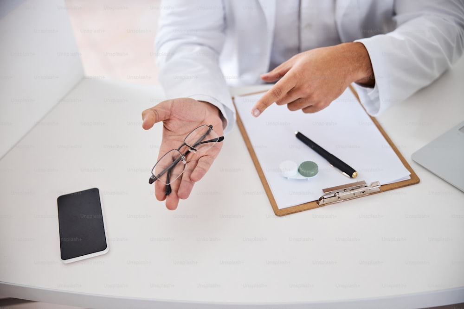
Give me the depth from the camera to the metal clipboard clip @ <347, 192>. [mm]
Maybe 726 mm.
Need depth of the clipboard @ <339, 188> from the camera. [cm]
Depth: 73.2 cm.
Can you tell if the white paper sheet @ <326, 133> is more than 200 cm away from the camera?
no
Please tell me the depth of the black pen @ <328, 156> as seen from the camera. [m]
Its depth is about 0.772 m.
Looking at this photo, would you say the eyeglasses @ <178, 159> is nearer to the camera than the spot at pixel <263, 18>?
yes
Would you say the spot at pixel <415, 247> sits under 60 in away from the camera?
yes
